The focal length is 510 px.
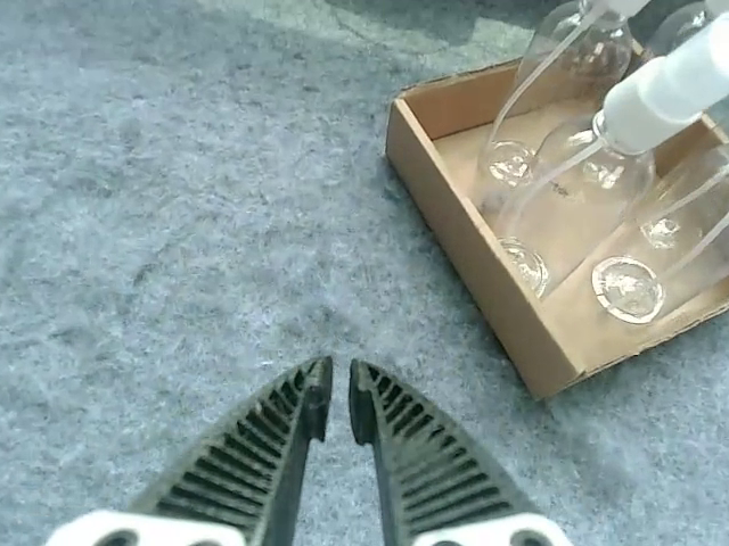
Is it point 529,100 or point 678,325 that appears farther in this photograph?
point 529,100

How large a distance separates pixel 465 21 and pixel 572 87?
151 mm

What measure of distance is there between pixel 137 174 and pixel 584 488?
0.831 feet

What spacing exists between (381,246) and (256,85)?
4.93 inches

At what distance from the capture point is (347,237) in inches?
10.09

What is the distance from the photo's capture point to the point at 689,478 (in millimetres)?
222

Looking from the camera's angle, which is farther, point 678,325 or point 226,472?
point 678,325

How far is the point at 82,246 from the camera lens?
238 millimetres

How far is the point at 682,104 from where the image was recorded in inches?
5.52

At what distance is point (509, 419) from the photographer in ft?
0.736

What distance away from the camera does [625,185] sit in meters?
0.178

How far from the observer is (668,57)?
142mm

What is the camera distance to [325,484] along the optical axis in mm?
203

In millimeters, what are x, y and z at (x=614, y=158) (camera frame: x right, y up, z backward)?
(79, 38, -171)

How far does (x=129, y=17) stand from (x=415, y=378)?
10.79 inches

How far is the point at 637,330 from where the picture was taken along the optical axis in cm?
25.2

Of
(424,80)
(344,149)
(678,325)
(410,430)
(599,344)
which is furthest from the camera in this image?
(424,80)

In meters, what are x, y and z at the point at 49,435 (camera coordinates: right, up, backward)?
(-0.127, -0.063, -0.199)

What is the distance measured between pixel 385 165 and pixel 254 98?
0.085 meters

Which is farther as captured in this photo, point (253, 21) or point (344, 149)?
point (253, 21)

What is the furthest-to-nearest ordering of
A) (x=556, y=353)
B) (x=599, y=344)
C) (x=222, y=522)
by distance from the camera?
(x=599, y=344) → (x=556, y=353) → (x=222, y=522)

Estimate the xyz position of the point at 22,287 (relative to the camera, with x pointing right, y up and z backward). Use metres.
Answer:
(-0.155, -0.006, -0.225)

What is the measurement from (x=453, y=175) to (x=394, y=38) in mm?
114
